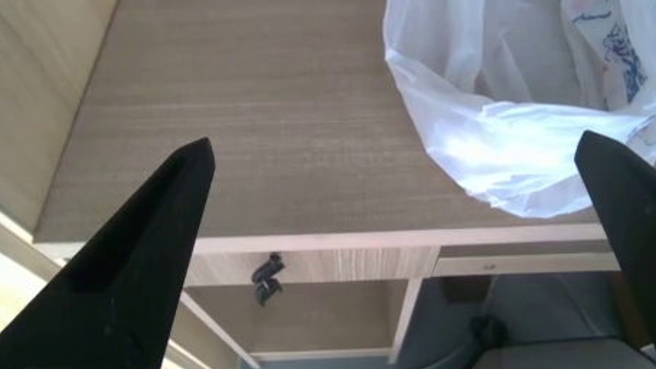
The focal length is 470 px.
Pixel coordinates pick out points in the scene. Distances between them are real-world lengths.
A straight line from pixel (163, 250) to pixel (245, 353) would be 82.1 centimeters long.
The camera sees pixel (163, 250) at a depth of 9.9 centimeters.
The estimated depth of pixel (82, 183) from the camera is 38.3 centimeters.
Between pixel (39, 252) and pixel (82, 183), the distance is 6.1 centimeters.
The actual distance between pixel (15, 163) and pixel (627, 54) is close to 46.6 centimeters.
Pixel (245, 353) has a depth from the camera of 86.0 centimeters.
